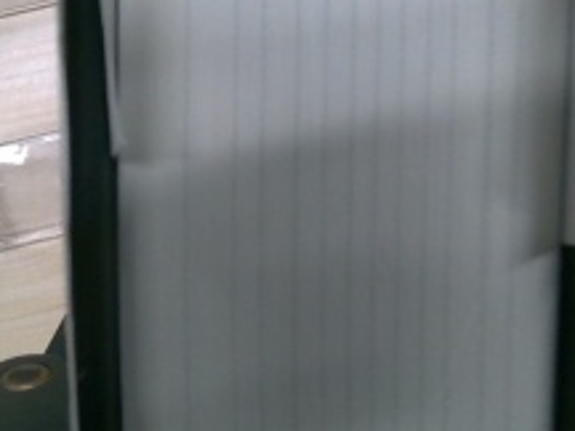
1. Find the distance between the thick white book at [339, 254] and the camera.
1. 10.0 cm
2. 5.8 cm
2
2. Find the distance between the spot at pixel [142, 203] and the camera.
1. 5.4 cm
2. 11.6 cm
1
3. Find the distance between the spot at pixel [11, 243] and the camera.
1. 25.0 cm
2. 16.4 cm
1
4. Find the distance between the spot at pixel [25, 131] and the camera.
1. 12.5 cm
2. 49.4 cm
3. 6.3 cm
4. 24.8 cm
4
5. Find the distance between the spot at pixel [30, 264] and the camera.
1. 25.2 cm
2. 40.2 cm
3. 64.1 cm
1
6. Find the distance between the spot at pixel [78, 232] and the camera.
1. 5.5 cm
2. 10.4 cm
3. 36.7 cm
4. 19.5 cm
1
